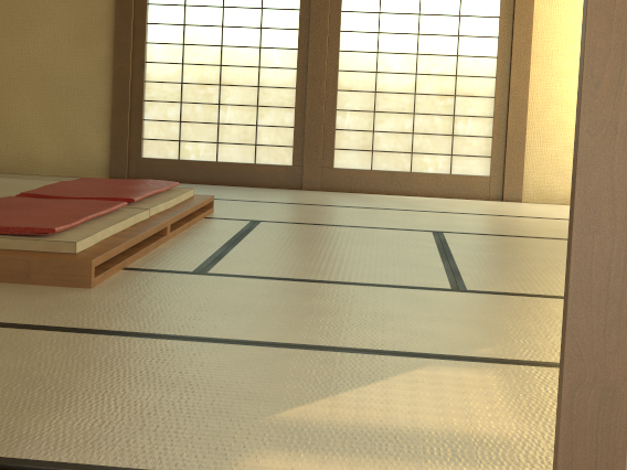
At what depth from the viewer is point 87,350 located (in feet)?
8.58

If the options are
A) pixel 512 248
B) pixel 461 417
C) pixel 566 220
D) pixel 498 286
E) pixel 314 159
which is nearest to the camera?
pixel 461 417

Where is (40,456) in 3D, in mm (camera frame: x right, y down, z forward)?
(-514, 415, 1864)

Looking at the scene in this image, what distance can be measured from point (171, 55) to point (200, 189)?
1154 millimetres

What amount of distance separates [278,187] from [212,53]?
3.78ft

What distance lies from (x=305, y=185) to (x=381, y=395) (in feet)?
17.0

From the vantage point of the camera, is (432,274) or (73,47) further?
(73,47)

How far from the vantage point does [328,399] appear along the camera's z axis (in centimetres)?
231

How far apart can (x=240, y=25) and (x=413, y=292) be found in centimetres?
430

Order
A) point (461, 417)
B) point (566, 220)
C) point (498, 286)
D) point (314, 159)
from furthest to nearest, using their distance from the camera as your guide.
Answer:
point (314, 159) > point (566, 220) > point (498, 286) > point (461, 417)

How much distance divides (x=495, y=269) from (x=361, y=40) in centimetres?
354

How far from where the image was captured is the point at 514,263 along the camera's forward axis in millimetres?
4454

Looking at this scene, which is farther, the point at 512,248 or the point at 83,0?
the point at 83,0

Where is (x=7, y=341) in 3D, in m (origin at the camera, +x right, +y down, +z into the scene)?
(-0.83, 0.29, 2.66)

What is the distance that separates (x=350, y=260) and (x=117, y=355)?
6.04 ft

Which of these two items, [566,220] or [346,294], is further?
[566,220]

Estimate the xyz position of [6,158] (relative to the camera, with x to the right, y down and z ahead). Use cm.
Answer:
(-244, -61, 768)

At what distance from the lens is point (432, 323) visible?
3.15 metres

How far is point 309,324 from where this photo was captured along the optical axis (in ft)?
9.99

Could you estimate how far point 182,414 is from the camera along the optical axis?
2.15m

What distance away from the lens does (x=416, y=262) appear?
14.2ft

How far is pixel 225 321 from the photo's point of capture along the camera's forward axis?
303 centimetres

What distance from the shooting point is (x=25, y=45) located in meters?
7.55
